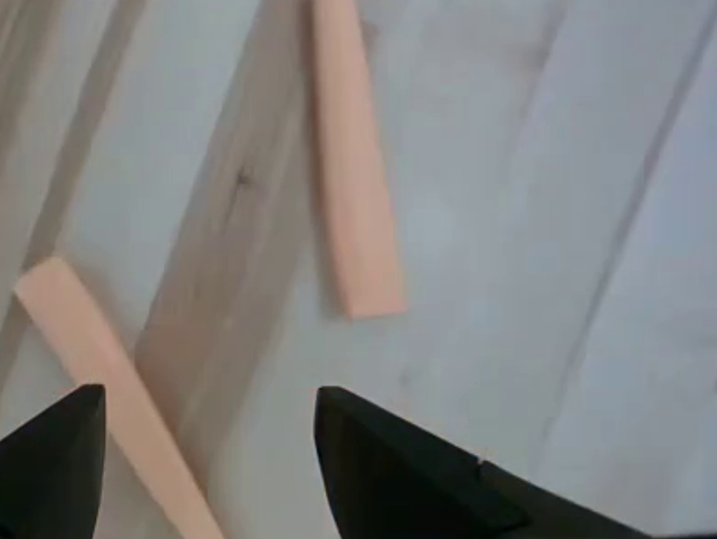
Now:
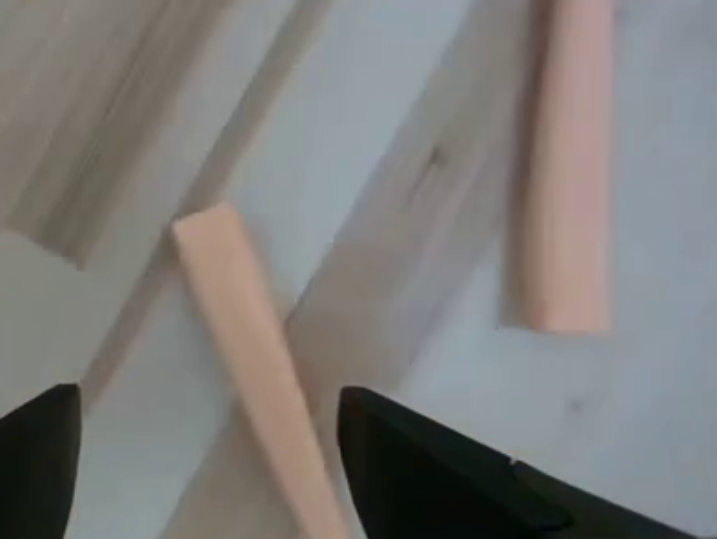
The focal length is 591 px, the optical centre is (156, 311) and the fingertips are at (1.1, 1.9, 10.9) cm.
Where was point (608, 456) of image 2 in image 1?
[446, 423]
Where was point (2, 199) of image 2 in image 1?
out of view
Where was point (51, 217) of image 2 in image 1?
out of view
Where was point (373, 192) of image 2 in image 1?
[192, 219]
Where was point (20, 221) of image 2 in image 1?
out of view
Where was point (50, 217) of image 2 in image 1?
out of view
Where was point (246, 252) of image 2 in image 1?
[85, 296]
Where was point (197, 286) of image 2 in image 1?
[48, 337]
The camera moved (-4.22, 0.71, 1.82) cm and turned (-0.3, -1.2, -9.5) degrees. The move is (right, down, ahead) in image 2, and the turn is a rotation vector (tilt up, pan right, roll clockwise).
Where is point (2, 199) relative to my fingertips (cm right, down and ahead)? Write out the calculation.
Same point in image 1: out of view, so can't triangulate
Estimated depth ~ 17.7 cm
Right of the camera = (x - centre x) * depth / focal length = (2 - 156) * 17.7 / 591 = -4.6 cm
Down from the camera = (y - centre y) * depth / focal length = (199 - 311) * 17.7 / 591 = -3.4 cm
Offset = (right, down, depth) - fingertips = (-4.6, -3.4, 17.7) - (1.1, 1.9, 10.9) = (-5.7, -5.3, 6.8) cm
Would closing now pinch that exact spot? no
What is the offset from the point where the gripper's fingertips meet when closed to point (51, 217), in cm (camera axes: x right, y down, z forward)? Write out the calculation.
Same point in image 1: out of view, so can't triangulate
Estimated depth ~ 17.6 cm
Right of the camera = (x - centre x) * depth / focal length = (51 - 156) * 17.6 / 591 = -3.1 cm
Down from the camera = (y - centre y) * depth / focal length = (217 - 311) * 17.6 / 591 = -2.8 cm
Offset = (right, down, depth) - fingertips = (-3.1, -2.8, 17.6) - (1.1, 1.9, 10.9) = (-4.2, -4.7, 6.7) cm
Would closing now pinch that exact spot? no
